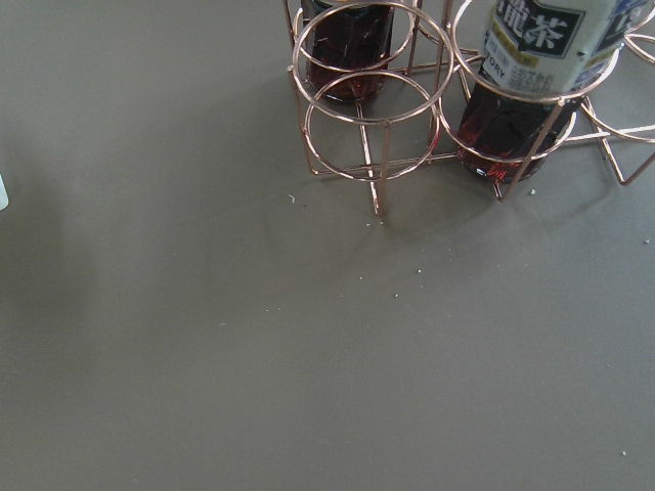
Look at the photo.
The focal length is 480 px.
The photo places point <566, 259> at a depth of 32.6 centimeters.
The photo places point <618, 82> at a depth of 37.6 centimeters.
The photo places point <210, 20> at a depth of 42.8 centimeters.
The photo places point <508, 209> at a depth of 34.3 centimeters.
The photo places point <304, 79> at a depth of 39.6 centimeters.
